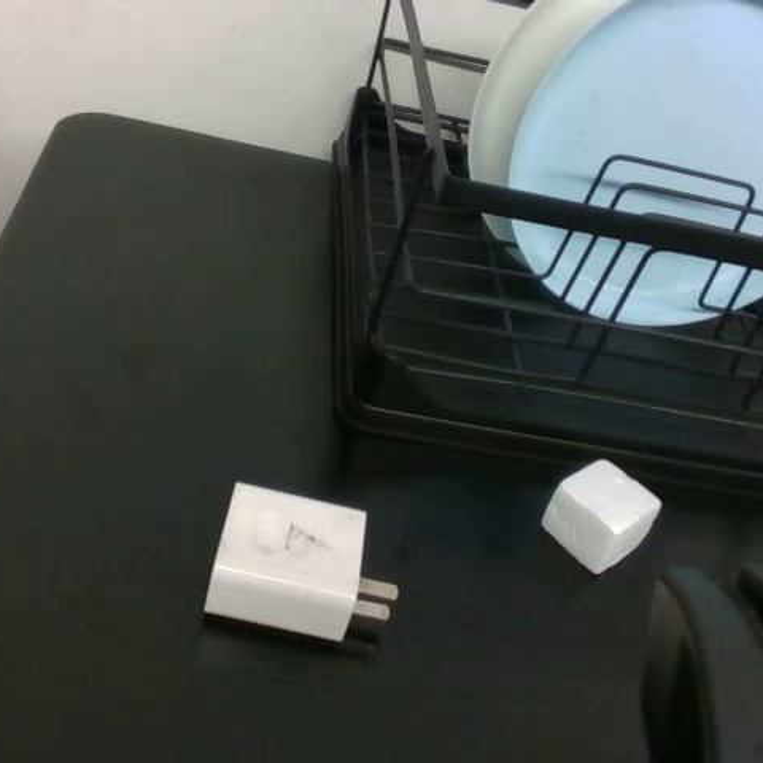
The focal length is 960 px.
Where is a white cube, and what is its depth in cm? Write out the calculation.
Pixel: (601, 512)
Endpoints: (561, 481), (637, 546)
Span in the image = √((637 − 561)² + (546 − 481)²) = 100 px
Physical span ≈ 4.5 cm
Distance = focal length × physical span ÷ span in the image = 960 × 4.5 ÷ 100 = 43.2 cm
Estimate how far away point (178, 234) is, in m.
0.581
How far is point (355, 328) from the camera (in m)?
0.498
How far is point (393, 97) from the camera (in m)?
0.714
